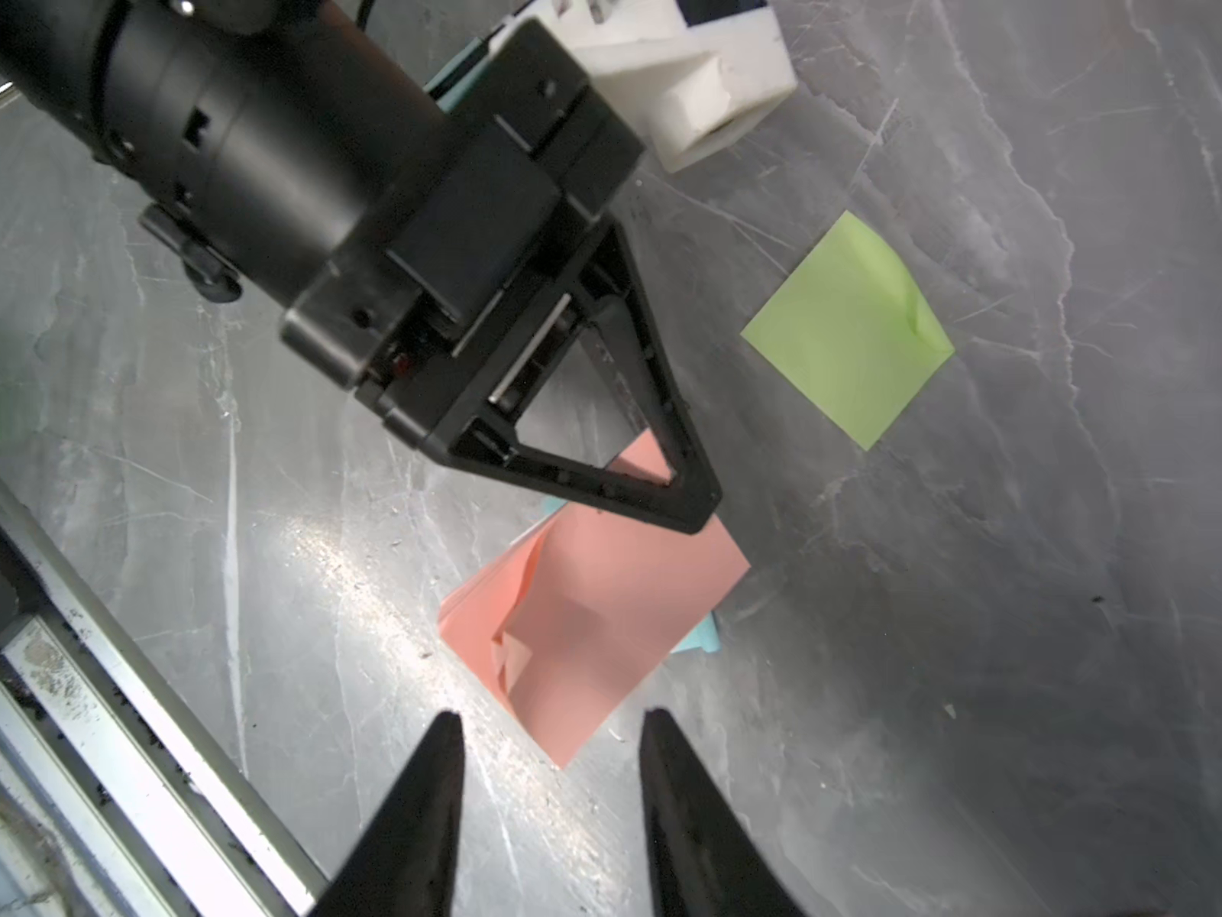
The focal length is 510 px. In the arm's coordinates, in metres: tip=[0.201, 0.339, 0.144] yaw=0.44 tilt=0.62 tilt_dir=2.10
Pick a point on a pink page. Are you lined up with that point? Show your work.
Pink page: pixel (572, 616)
Where the gripper would land if lowered straight down: (549, 679)
Error right in the picture ≈ 0.006 m
Error up in the picture ≈ 0.016 m
Picture right, in the arm's axes = (cos(yaw), sin(yaw)) = (cos(0.44), sin(0.44)) = (0.905, 0.426)
Picture up, in the arm's axes = (-sin(yaw), cos(yaw)) = (-0.426, 0.905)
Move = error right × picture right + error up × picture up = 0.006 × (0.905, 0.426) + 0.016 × (-0.426, 0.905) = (-0.001, 0.017) m
Target = tip + move = (0.201, 0.339) + (-0.001, 0.017) = (0.200, 0.356) m
Distance to move = √((-0.001)² + 0.017²) = 0.017 m
Lined up (within 0.02 m)? 0.017 < 0.02, so yes
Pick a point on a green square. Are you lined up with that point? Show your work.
Green square: pixel (847, 329)
Where the gripper would land if lowered straight down: (549, 679)
Error right in the picture ≈ 0.130 m
Error up in the picture ≈ 0.123 m
Picture right, in the arm's axes = (cos(yaw), sin(yaw)) = (cos(0.44), sin(0.44)) = (0.905, 0.426)
Picture up, in the arm's axes = (-sin(yaw), cos(yaw)) = (-0.426, 0.905)
Move = error right × picture right + error up × picture up = 0.130 × (0.905, 0.426) + 0.123 × (-0.426, 0.905) = (0.065, 0.167) m
Target = tip + move = (0.201, 0.339) + (0.065, 0.167) = (0.266, 0.506) m
Distance to move = √(0.065² + 0.167²) = 0.179 m
Lined up (within 0.02 m)? 0.179 ≥ 0.02, so no
